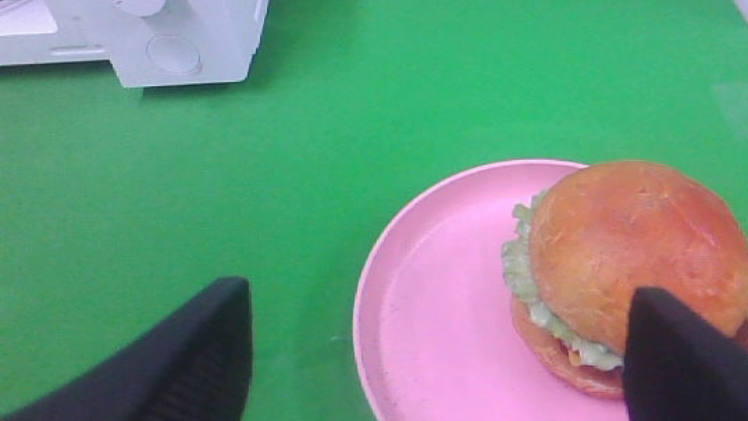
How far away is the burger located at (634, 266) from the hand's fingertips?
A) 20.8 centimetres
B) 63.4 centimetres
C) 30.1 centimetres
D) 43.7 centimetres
A
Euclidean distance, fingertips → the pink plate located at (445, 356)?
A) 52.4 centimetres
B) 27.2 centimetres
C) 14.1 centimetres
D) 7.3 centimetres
B
